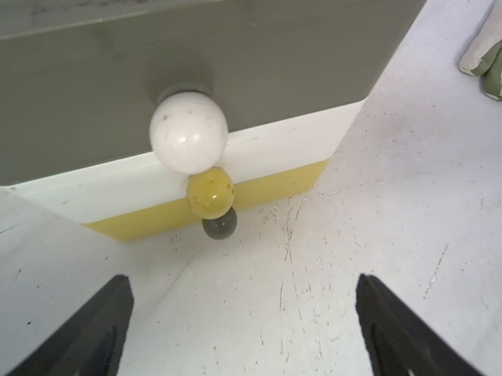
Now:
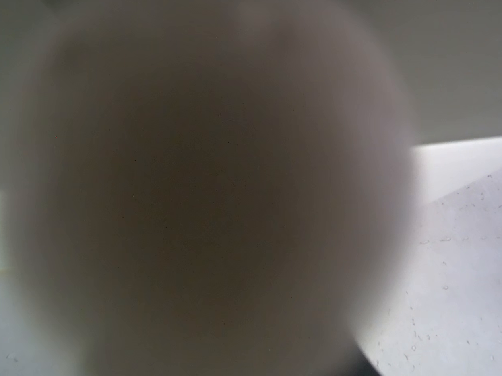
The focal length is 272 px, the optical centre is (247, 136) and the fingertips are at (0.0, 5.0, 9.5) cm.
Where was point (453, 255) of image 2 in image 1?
[384, 191]
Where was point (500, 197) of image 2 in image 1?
[419, 145]
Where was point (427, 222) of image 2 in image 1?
[364, 170]
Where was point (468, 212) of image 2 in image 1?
[395, 159]
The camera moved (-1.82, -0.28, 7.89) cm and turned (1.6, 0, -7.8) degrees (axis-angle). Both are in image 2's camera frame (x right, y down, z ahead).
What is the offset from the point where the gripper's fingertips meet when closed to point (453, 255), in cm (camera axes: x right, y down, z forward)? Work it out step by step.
Same point in image 1: (384, 191)
Lens distortion: small
Corrected for the turn = (384, 191) rotated by (-1.6, 0, 7.8) degrees = (376, 217)
Disparity in x = 376 - 453 = -77 px
Pixels from centre = 376 - 247 = 129 px
Depth = (focal length * move right - pixels from centre * move ahead) / disparity = (272 * (-1.82) - 129 * 7.89) / (-77) = (-495.04 - 1017.81) / (-77) = -1512.85 / (-77) = 19.6 cm
Right of the camera ~ 15.0 cm
Down from the camera ~ 8.1 cm
Offset = (right, down, depth) - fingertips = (15.0, 8.1, 19.6) - (0.0, 5.0, 9.5) = (15.0, 3.1, 10.1) cm
Between the fingers? no
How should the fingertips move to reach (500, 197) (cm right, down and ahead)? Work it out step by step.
Same point in image 1: (419, 145)
Lens distortion: small
Corrected for the turn = (419, 145) rotated by (-1.6, 0, 7.8) degrees = (416, 176)
Disparity in x = 416 - 500 = -84 px
Pixels from centre = 416 - 247 = 169 px
Depth = (focal length * move right - pixels from centre * move ahead) / disparity = (272 * (-1.82) - 169 * 7.89) / (-84) = (-495.04 - 1333.41) / (-84) = -1828.45 / (-84) = 21.8 cm
Right of the camera ~ 20.4 cm
Down from the camera ~ 4.6 cm
Offset = (right, down, depth) - fingertips = (20.4, 4.6, 21.8) - (0.0, 5.0, 9.5) = (20.4, -0.4, 12.3) cm
Between the fingers? no
